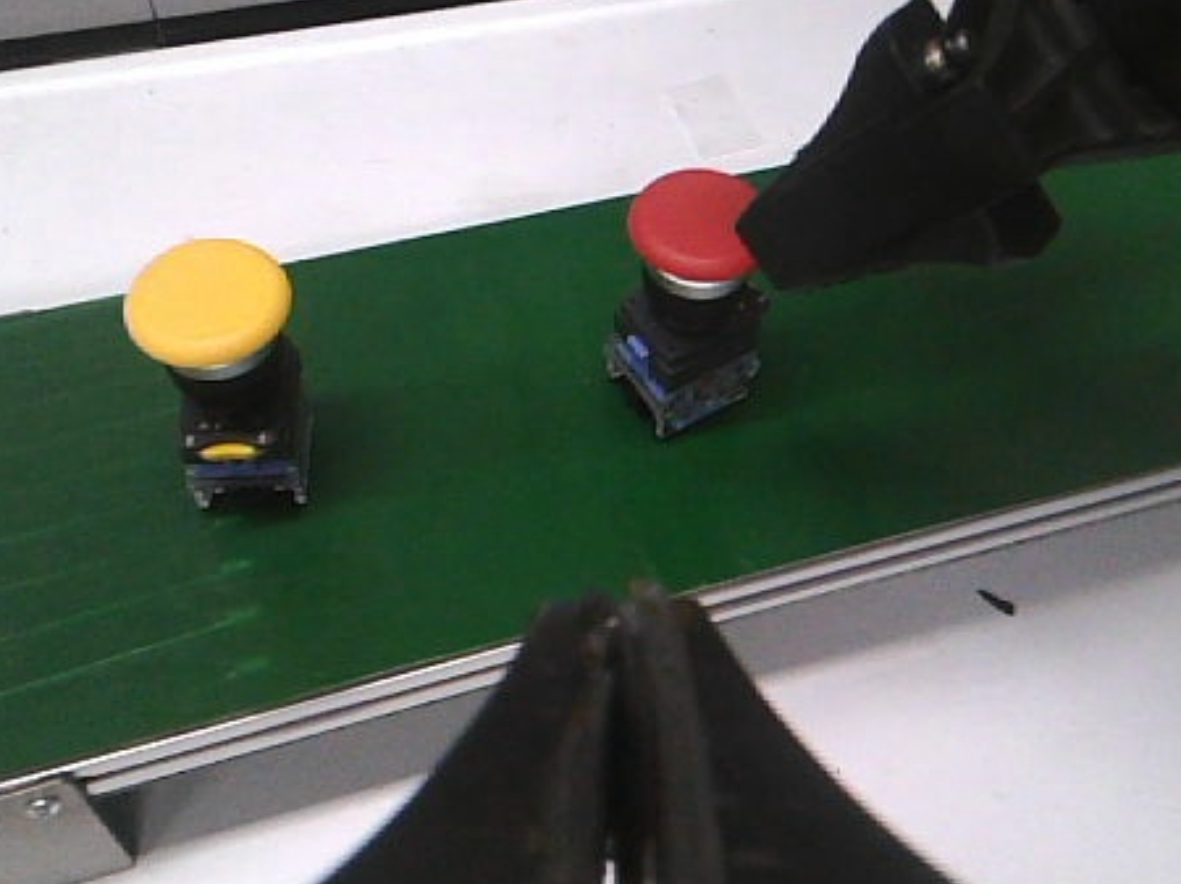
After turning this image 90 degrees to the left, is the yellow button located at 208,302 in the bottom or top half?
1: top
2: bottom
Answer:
2
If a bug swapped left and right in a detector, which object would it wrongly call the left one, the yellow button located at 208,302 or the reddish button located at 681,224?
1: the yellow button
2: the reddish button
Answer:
2
